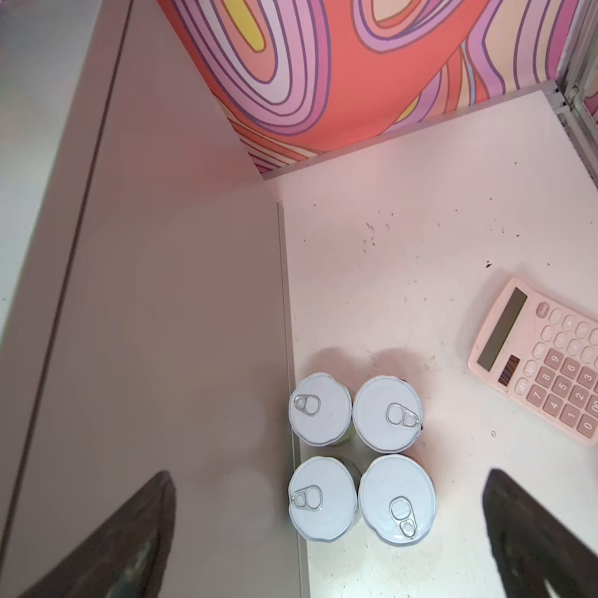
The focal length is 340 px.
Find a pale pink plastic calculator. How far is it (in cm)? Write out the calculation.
Pixel: (550, 356)
Opposite edges: (528, 409), (577, 311)
Size in the image = sqrt((577 - 528)**2 + (409 - 311)**2) = 110 px
Actual size ~ 12.1 cm
Distance from the camera = focal length * actual size / size in the image = 340 * 12.1 / 110 = 37.4 cm
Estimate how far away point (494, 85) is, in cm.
55.6
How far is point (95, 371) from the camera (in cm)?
17.0
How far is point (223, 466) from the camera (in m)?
0.27
